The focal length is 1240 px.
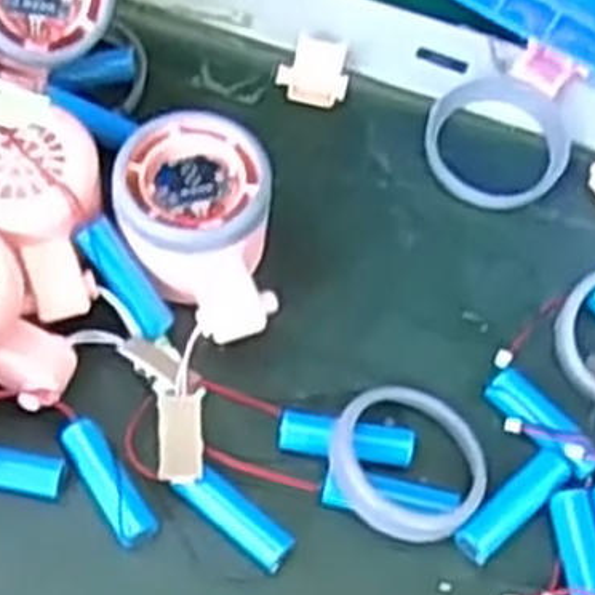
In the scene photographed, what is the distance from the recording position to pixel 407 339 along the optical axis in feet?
1.619

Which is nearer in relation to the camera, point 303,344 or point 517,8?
point 303,344

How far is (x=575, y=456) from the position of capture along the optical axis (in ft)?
1.516

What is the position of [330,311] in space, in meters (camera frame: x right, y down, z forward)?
(0.013, 0.005, 0.497)

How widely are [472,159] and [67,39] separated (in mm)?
177

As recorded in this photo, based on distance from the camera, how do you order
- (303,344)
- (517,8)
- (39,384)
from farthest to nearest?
(517,8)
(303,344)
(39,384)

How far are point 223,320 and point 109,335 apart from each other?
1.70 inches

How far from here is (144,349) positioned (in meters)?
0.465

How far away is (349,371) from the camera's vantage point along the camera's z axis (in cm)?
48.6

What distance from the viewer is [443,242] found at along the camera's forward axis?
515 mm

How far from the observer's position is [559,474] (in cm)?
46.0

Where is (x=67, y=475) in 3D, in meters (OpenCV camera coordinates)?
(-0.084, 0.065, 0.448)

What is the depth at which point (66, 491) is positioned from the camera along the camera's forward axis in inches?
17.63

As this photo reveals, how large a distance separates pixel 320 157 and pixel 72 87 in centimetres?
10.9

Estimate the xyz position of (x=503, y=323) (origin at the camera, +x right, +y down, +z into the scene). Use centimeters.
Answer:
(8.1, 1.1, 50.0)

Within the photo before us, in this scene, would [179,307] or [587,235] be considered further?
[587,235]

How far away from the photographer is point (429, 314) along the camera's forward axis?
1.638ft

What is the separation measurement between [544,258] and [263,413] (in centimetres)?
13.4

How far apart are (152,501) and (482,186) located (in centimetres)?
19.5

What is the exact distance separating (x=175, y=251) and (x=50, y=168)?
55 millimetres

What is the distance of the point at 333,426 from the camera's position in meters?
0.460

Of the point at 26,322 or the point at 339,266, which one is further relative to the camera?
the point at 339,266

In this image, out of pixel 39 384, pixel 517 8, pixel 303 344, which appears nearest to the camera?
pixel 39 384
